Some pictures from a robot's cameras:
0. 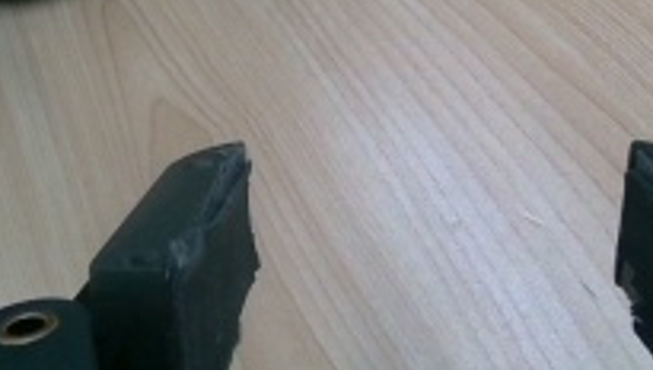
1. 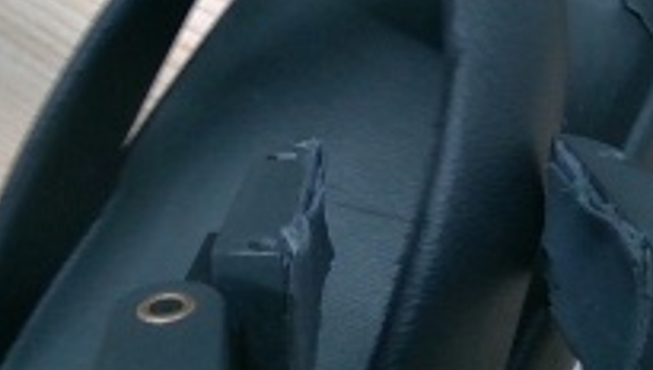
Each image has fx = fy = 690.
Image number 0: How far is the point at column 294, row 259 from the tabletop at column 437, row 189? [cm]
approximately 4.8cm

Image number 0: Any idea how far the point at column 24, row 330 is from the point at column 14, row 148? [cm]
approximately 18.7cm

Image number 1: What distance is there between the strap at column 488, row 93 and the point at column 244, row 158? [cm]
approximately 9.3cm

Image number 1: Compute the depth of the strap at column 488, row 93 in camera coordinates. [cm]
approximately 8.9cm

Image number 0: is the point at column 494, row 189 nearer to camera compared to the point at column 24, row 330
no

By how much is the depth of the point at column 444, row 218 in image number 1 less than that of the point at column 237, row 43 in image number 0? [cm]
16.8cm

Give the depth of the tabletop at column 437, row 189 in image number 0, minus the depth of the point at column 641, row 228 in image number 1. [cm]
13.8cm

